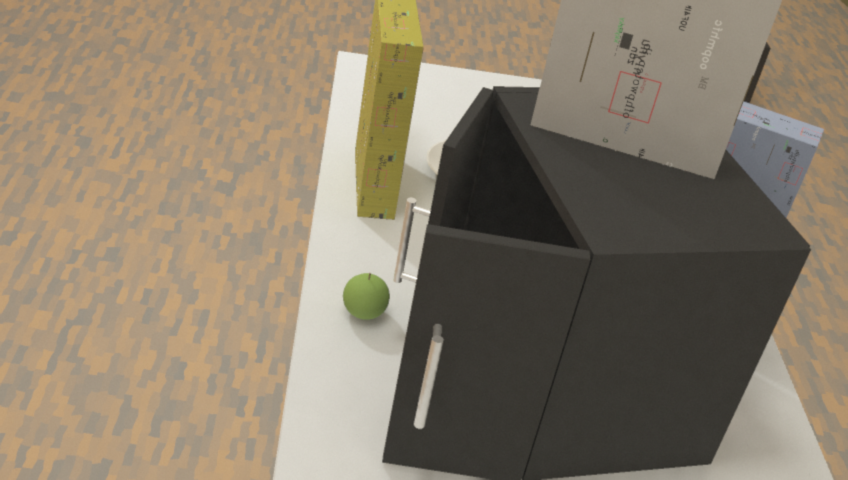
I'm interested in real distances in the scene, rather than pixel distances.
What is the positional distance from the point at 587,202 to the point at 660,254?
3.80 inches

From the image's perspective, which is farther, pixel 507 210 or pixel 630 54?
pixel 507 210

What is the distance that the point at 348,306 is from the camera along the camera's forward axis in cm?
129.7

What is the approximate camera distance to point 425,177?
1624 mm

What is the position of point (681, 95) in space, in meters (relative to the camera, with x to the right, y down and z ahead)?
(0.270, -0.152, 1.069)

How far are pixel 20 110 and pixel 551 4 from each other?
8.129 feet

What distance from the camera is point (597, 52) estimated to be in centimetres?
107.3

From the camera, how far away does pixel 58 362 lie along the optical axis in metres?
2.418

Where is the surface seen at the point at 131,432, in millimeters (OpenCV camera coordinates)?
(-654, 430, 2279)

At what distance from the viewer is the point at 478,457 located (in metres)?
1.110

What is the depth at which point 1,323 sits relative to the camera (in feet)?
8.181

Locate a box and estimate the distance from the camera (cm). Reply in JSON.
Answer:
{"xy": [387, 106], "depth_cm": 140.0}

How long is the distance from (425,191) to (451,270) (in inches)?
24.92

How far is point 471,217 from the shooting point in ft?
4.269

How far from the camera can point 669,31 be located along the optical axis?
40.86 inches

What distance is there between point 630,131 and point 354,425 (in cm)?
45.3

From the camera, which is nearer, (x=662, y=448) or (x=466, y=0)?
(x=662, y=448)

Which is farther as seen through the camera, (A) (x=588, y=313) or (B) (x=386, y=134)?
(B) (x=386, y=134)
